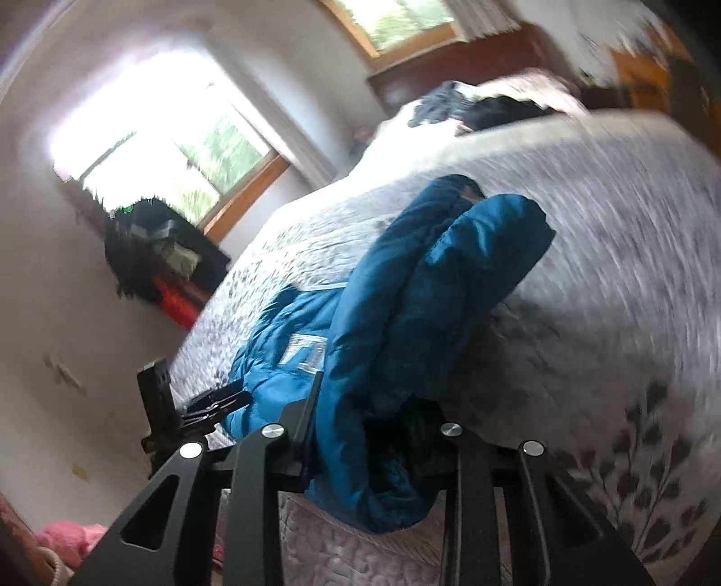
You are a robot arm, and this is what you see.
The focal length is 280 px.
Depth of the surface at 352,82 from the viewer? 223.8 centimeters.
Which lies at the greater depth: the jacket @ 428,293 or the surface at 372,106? The surface at 372,106.
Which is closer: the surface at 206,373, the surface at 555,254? The surface at 555,254.
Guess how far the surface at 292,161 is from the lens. 202.9 centimeters.
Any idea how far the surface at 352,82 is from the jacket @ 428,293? 322.0 centimeters.
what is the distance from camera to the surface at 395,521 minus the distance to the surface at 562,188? -23.9 centimeters.
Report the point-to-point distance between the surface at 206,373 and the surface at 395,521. 64.7 centimeters.
